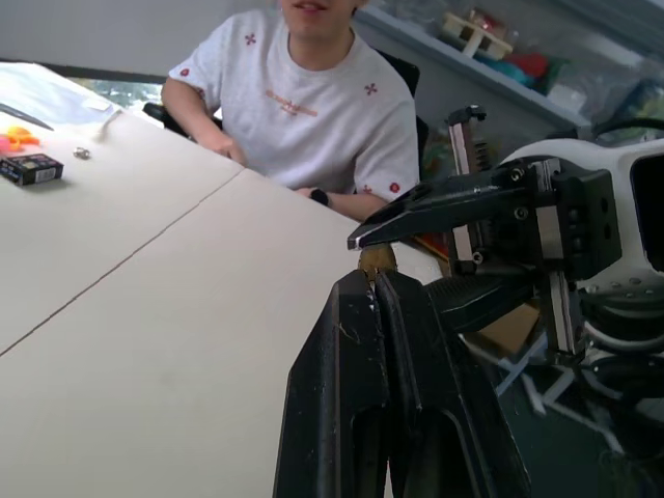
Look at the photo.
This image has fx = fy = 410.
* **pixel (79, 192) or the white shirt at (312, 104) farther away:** white shirt at (312, 104)
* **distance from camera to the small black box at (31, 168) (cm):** 39.1
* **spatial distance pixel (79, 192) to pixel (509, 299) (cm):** 43.9
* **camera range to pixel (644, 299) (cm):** 22.9
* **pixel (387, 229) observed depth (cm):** 10.7
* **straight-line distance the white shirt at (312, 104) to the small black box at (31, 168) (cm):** 56.2
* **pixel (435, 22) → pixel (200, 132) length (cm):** 111.4
